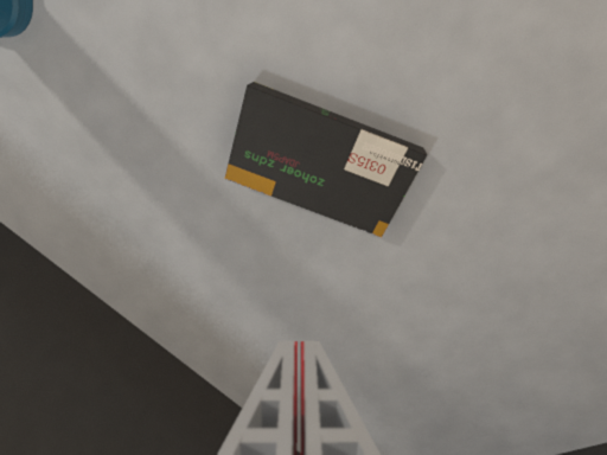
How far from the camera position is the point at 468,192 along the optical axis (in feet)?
1.21

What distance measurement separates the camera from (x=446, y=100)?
329mm

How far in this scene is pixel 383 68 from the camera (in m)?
0.32

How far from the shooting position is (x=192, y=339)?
21.54 inches

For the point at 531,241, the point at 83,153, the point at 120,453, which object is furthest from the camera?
the point at 120,453

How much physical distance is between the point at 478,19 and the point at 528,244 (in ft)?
0.78

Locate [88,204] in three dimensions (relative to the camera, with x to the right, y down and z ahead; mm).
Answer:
(-273, -29, 447)

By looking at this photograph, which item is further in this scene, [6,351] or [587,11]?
[6,351]

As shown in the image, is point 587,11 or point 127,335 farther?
point 127,335

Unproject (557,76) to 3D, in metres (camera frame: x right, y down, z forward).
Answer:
(0.221, -0.131, 0.307)

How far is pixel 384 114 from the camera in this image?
343 millimetres

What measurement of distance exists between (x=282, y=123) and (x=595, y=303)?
0.42 m

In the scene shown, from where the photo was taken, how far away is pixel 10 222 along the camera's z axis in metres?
0.48

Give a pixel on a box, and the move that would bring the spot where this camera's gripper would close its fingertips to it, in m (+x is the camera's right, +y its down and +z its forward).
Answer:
[320,160], offset (0.018, -0.101, 0.259)

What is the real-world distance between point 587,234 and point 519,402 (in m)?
0.28

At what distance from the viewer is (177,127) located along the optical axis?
1.244 feet

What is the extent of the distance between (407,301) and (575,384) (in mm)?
268

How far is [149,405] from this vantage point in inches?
24.02
